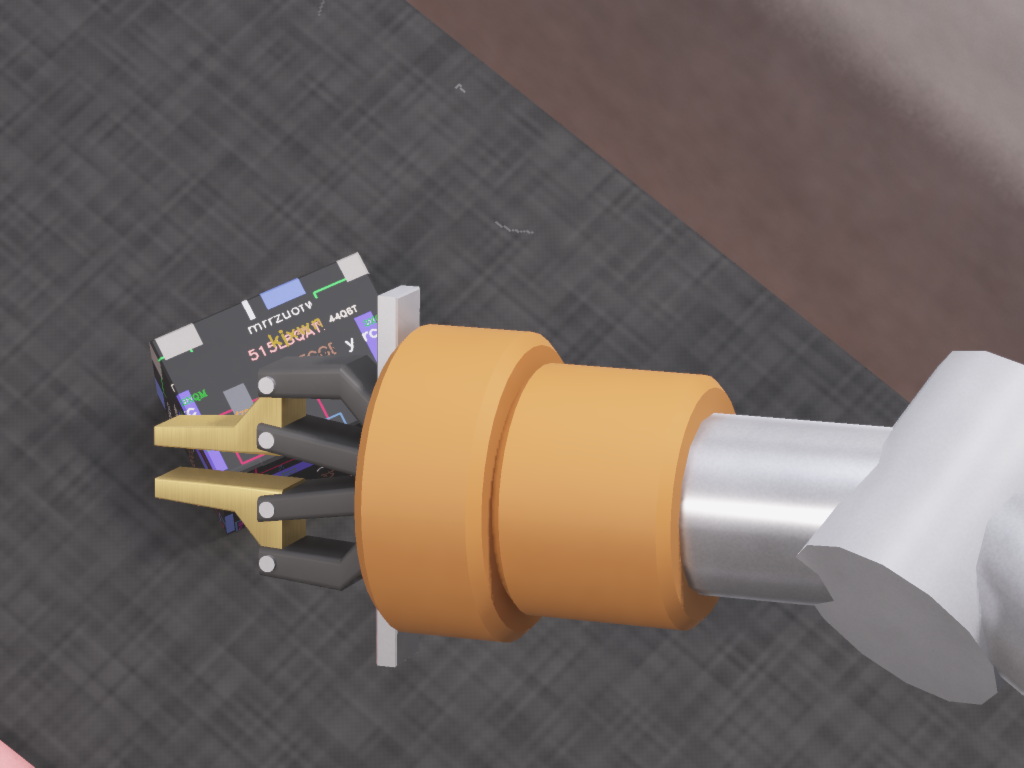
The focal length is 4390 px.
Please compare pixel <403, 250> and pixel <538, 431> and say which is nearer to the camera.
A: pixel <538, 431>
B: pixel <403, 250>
A
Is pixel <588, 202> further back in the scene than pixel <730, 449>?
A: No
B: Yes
B
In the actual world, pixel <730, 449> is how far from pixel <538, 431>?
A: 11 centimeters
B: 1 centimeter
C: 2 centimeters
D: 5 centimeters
D
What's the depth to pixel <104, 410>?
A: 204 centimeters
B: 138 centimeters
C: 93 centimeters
B
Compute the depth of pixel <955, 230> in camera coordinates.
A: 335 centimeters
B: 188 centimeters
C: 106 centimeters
B
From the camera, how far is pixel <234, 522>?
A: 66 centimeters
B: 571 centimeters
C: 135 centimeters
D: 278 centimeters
C
